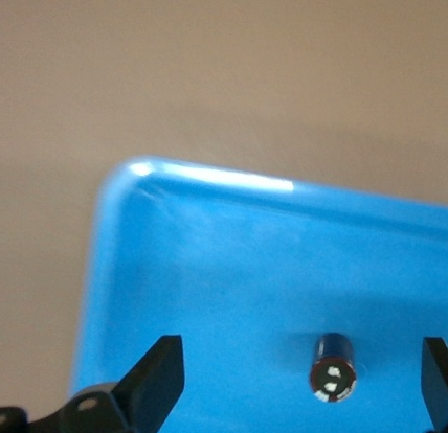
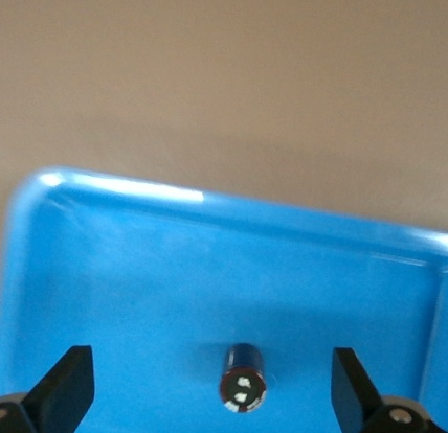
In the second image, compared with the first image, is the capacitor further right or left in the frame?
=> Left
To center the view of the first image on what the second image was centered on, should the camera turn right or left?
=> Right
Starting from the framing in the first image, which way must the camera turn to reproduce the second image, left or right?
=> Right
